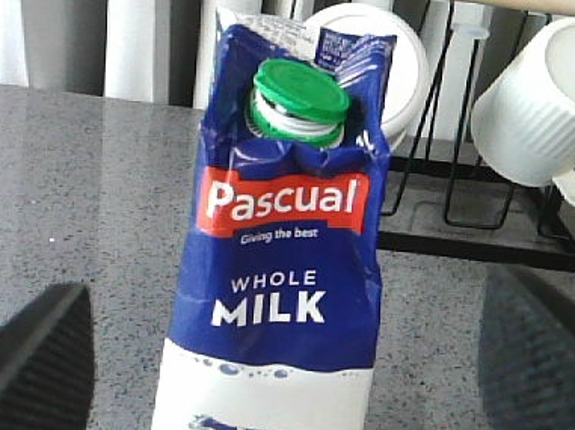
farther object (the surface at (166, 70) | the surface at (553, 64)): The surface at (166, 70).
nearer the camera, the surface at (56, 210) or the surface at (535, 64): The surface at (535, 64).
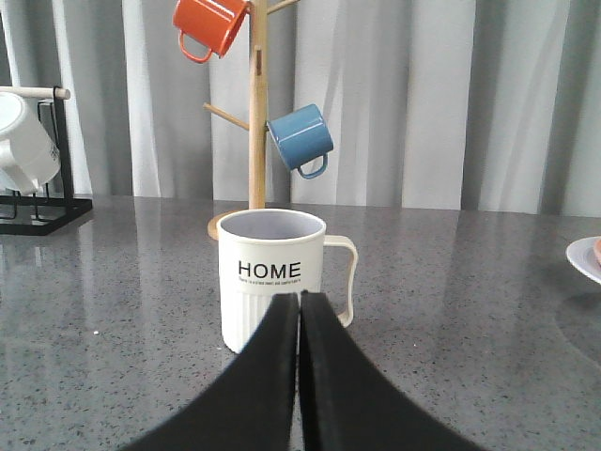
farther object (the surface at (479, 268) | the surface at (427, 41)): The surface at (427, 41).
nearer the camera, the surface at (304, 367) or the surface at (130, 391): The surface at (304, 367).
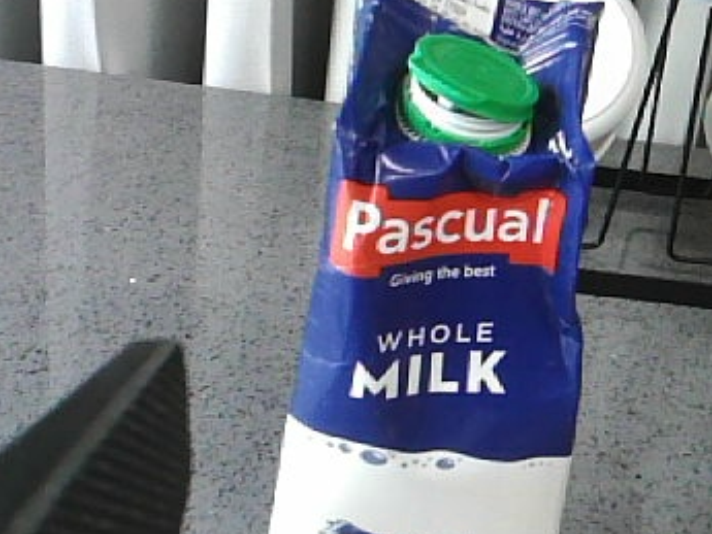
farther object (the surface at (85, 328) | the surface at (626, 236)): The surface at (626, 236).
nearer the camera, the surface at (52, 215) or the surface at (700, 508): The surface at (700, 508).
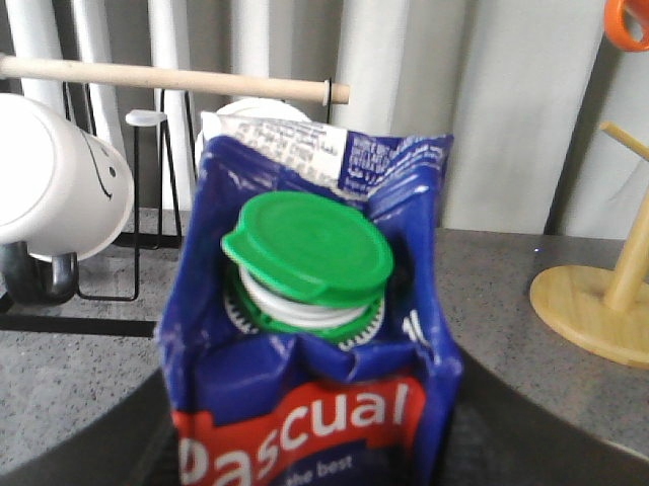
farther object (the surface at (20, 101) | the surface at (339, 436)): The surface at (20, 101).
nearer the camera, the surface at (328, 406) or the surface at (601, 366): The surface at (328, 406).
